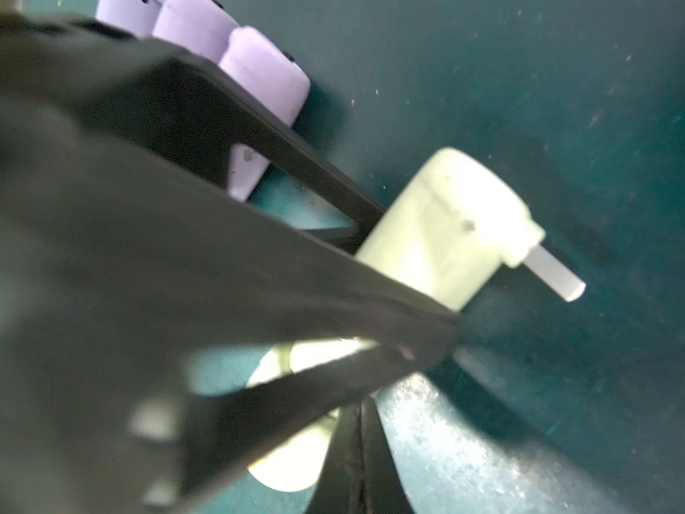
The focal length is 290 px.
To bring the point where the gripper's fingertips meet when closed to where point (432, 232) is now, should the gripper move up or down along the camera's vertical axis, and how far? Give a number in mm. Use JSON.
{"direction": "up", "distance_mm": 55}

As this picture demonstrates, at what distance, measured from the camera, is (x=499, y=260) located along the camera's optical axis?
0.265 feet

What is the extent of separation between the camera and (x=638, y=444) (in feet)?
0.28

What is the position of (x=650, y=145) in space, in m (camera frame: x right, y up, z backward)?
(0.091, 0.031, -0.080)

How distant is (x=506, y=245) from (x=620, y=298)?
1.77 inches

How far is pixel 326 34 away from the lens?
5.49 inches

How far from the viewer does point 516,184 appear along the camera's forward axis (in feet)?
0.33

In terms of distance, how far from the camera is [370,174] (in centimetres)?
12.9

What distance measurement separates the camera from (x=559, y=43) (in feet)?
0.30

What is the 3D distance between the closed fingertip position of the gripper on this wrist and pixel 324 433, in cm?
1.4

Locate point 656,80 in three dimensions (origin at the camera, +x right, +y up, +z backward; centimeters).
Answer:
(9.2, 4.8, -7.9)

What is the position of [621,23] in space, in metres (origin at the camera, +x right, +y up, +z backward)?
(0.085, 0.067, -0.083)

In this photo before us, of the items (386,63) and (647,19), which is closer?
(647,19)

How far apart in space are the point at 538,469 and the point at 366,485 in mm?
75

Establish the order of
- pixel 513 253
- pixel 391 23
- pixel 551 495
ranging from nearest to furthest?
pixel 513 253 < pixel 551 495 < pixel 391 23

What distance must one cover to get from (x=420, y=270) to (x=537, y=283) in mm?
47

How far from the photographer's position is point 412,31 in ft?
0.38

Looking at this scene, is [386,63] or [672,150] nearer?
[672,150]

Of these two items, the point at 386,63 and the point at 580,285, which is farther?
the point at 386,63

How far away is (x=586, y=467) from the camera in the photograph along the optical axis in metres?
0.09

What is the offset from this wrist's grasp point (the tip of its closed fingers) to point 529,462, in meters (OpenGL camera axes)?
(0.061, -0.018, -0.003)

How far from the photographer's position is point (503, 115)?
100mm

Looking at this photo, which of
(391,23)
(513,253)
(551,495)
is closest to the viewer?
(513,253)

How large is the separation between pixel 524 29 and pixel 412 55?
40mm

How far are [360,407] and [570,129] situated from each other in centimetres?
10.6

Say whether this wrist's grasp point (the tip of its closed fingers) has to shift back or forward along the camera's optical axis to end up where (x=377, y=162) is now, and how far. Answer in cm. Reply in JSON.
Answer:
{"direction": "forward", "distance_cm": 3.1}
